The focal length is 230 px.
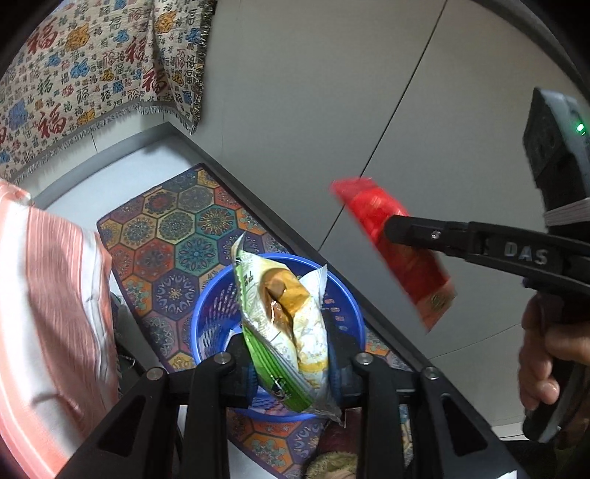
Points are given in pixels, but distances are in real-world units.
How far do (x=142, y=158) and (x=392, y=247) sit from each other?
39.28 inches

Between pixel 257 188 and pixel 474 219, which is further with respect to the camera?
pixel 257 188

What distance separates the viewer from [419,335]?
456 millimetres

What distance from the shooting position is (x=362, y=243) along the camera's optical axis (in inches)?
17.22

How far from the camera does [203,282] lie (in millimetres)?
545

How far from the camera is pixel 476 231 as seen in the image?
6.9 centimetres

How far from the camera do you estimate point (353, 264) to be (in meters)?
0.490

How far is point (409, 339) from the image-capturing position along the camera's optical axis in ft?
1.597

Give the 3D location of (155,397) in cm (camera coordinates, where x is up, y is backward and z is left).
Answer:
(-4.4, -5.0, 4.2)

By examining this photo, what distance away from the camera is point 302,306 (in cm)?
8.0

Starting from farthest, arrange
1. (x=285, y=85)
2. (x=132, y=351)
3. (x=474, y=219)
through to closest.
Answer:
(x=132, y=351) > (x=285, y=85) > (x=474, y=219)

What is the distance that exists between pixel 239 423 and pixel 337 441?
0.221m

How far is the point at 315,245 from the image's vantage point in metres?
0.549

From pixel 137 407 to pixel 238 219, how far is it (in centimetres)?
65.9

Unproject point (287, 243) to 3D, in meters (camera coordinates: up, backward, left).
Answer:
(0.037, -0.649, 0.009)

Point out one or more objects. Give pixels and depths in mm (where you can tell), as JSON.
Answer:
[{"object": "patterned cloth", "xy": [96, 77]}, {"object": "green snack wrapper", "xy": [284, 324], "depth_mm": 76}]

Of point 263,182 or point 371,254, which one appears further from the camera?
point 263,182

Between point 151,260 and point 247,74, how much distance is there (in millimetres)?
526
